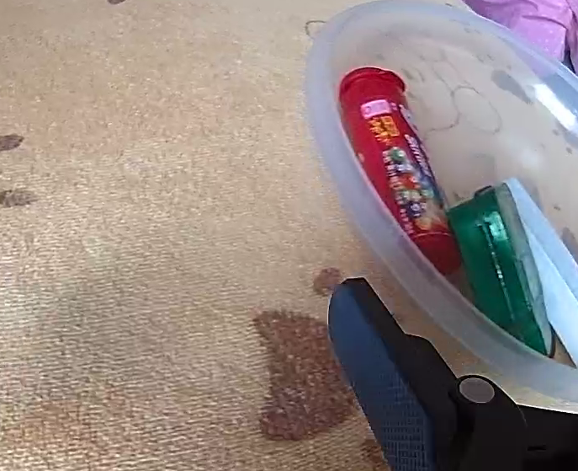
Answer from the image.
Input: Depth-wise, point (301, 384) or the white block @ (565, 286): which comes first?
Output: That would be point (301, 384).
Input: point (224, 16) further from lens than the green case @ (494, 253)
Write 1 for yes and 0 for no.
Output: 1
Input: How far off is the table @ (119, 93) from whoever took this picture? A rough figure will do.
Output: Depth: 20 cm.
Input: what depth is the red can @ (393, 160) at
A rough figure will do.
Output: Approximately 19 cm.
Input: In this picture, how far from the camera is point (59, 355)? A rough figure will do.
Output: Point (59, 355) sits about 14 cm away.
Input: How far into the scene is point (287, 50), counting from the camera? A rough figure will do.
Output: Close to 25 cm.
